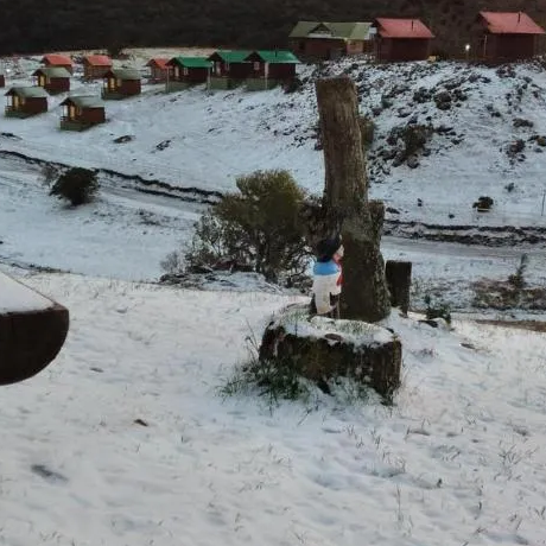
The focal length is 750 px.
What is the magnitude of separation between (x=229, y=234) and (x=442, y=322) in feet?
46.9

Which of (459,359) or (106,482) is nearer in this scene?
(106,482)

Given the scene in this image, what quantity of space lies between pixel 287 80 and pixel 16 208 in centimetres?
2511

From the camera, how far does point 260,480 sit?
6045mm

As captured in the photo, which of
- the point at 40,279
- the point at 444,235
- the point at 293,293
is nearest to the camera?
the point at 40,279

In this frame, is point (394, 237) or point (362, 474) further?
point (394, 237)

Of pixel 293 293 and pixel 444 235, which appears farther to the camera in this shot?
pixel 444 235

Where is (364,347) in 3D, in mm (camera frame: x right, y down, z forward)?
(999, 803, 8137)

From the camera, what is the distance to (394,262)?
41.2ft

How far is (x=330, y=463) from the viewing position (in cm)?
651

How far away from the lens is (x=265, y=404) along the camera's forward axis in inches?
303

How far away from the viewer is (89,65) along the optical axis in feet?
232

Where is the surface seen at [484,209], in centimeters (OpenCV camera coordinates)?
(1022, -306, 3573)

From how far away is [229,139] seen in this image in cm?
4910

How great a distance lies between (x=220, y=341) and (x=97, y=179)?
35794 mm

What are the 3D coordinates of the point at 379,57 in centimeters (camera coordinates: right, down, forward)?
(791, -1605, 5493)

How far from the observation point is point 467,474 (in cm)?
666

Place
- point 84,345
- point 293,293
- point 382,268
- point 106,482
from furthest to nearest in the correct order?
point 293,293 → point 382,268 → point 84,345 → point 106,482

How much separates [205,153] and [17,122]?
19.4m

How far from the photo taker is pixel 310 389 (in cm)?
791

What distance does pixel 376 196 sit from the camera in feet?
129

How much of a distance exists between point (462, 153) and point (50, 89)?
135 feet

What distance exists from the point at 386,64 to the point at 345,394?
48.5 m
